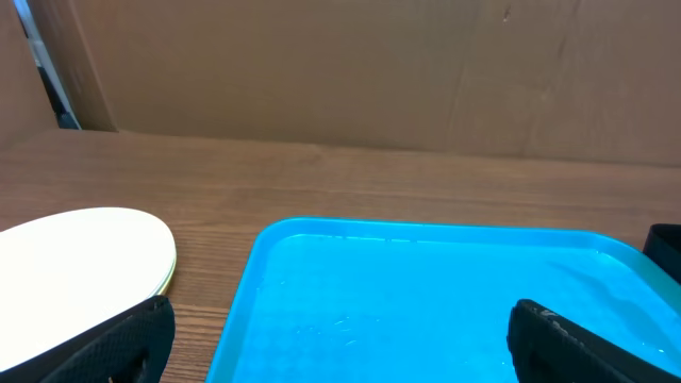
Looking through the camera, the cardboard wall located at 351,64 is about 0.551 m away.
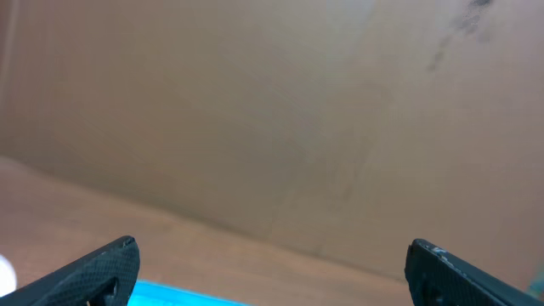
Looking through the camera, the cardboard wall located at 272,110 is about 0.593 m away.
